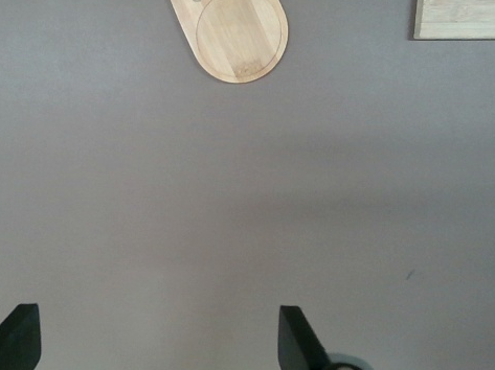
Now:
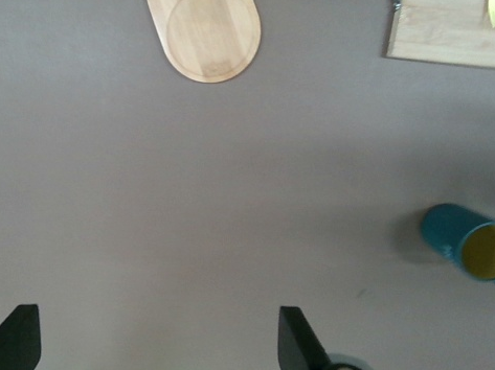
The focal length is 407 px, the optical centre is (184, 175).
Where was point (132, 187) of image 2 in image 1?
[174, 193]
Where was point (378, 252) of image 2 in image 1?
[423, 232]
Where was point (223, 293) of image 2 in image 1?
[273, 288]
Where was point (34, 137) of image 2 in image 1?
[73, 153]
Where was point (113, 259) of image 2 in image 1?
[161, 266]
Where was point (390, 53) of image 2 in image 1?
[417, 35]
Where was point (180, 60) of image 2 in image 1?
[211, 63]
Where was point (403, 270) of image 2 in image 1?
[450, 247]
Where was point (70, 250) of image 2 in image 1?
[118, 261]
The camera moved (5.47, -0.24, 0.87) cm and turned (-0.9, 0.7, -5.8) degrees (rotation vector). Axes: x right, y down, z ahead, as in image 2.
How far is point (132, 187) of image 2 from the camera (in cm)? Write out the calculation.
Same point in image 1: (174, 193)
Lens distortion: small
Without the rotation = (174, 193) rotated by (0.9, -0.7, 5.8) degrees = (168, 185)
Parallax in x = 168 - 132 = 36 px
Pixels from centre = 168 - 184 = -16 px
Depth = (focal length · move right - pixels from centre · move ahead) / parallax = (407 · 5.47 - (-16) · 0.87) / 36 = (2226.29 - (-13.92)) / 36 = 2240.21 / 36 = 62.2 cm
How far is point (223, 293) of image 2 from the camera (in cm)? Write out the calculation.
Same point in image 1: (273, 288)
Lens distortion: small
Without the rotation = (273, 288) rotated by (0.9, -0.7, 5.8) degrees = (256, 289)
Parallax in x = 256 - 223 = 33 px
Pixels from centre = 256 - 184 = 72 px
Depth = (focal length · move right - pixels from centre · move ahead) / parallax = (407 · 5.47 - 72 · 0.87) / 33 = (2226.29 - 62.64) / 33 = 2163.65 / 33 = 65.6 cm
